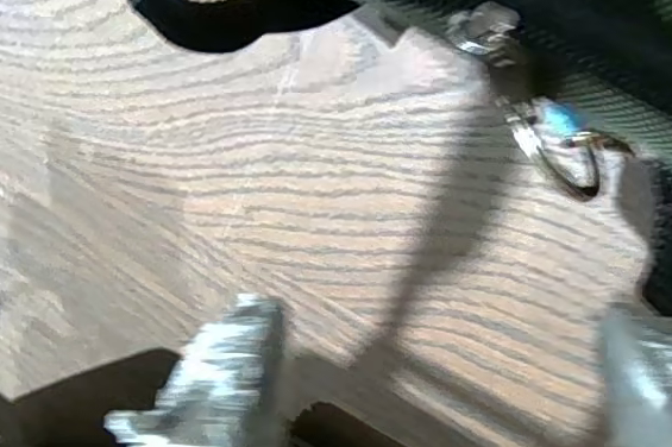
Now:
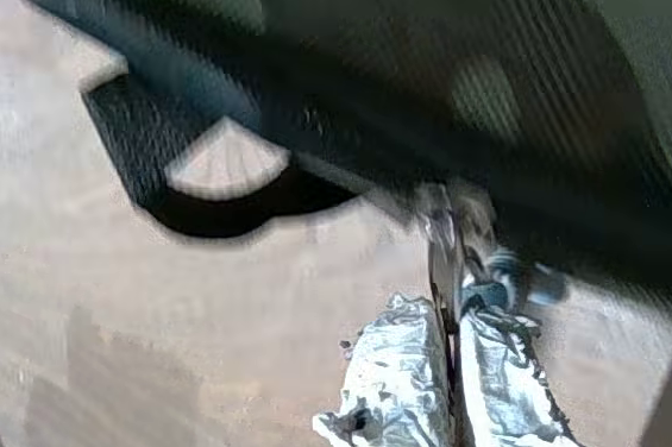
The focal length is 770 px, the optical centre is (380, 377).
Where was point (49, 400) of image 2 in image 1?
[31, 215]
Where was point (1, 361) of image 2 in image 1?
out of view
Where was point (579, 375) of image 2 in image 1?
[549, 193]
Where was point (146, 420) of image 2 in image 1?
[131, 235]
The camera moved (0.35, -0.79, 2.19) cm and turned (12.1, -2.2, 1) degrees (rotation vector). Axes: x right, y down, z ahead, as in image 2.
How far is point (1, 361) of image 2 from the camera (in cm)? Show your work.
In image 1: out of view, so can't triangulate
Depth ≈ 45.9 cm
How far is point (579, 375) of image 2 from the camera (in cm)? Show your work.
In image 1: (549, 193)
Lens distortion: small
Without the rotation = (549, 193) rotated by (-12.1, 2.2, -1) degrees = (573, 355)
Shift in y = 355 − 375 = -20 px
Pixels from centre = 355 − 377 = -22 px
Depth = (focal length × move down − pixels from centre × move ahead) ÷ shift = (770 × (-0.79) − (-22) × 2.19) ÷ (-20) = (-608.3 − (-48.18)) ÷ (-20) = -560.12 ÷ (-20) = 28.0 cm
